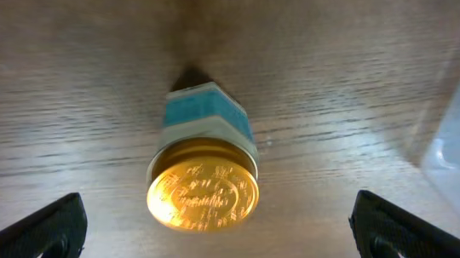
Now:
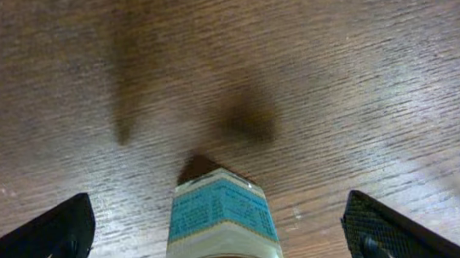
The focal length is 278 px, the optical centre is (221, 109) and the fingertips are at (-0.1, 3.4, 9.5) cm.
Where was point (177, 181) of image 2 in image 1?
[171, 89]
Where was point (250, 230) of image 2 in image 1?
[235, 127]
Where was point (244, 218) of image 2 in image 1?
[231, 119]
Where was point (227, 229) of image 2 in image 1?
[216, 121]
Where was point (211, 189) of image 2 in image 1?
[203, 95]
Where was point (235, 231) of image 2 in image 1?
[223, 123]
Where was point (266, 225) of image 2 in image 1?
[246, 130]
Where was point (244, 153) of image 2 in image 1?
[235, 73]
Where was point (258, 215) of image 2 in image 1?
[241, 122]
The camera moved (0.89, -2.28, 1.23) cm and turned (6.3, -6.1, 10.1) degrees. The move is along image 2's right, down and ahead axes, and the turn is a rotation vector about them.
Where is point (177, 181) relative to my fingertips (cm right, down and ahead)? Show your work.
In image 1: (171, 89)
Lens distortion: small
Corrected for the turn = (171, 89) rotated by (-6.3, 6.1, -10.1) degrees = (201, 126)
Shift in y = 126 - 181 = -55 px
Pixels from centre = 126 - 109 = 17 px
Depth = (focal length * move down - pixels from centre * move ahead) / shift = (278 * (-2.28) - 17 * 1.23) / (-55) = (-633.84 - 20.91) / (-55) = -654.75 / (-55) = 11.9 cm
Right of the camera = (x - centre x) * depth / focal length = (177 - 221) * 11.9 / 278 = -1.9 cm
Down from the camera = (y - centre y) * depth / focal length = (181 - 109) * 11.9 / 278 = 3.1 cm
From the fingertips = (right, down, depth) - fingertips = (-1.9, 3.1, 11.9) - (-0.1, 3.4, 9.5) = (-1.8, -0.3, 2.4) cm
Would closing now pinch that exact spot? no
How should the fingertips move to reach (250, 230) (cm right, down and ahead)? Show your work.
In image 1: (235, 127)
Lens distortion: small
Corrected for the turn = (235, 127) rotated by (-6.3, 6.1, -10.1) degrees = (271, 153)
Shift in y = 153 - 230 = -77 px
Pixels from centre = 153 - 109 = 44 px
Depth = (focal length * move down - pixels from centre * move ahead) / shift = (278 * (-2.28) - 44 * 1.23) / (-77) = (-633.84 - 54.12) / (-77) = -687.96 / (-77) = 8.9 cm
Right of the camera = (x - centre x) * depth / focal length = (250 - 221) * 8.9 / 278 = 0.9 cm
Down from the camera = (y - centre y) * depth / focal length = (230 - 109) * 8.9 / 278 = 3.9 cm
From the fingertips = (right, down, depth) - fingertips = (0.9, 3.9, 8.9) - (-0.1, 3.4, 9.5) = (1.0, 0.5, -0.6) cm
Would closing now pinch that exact spot? yes
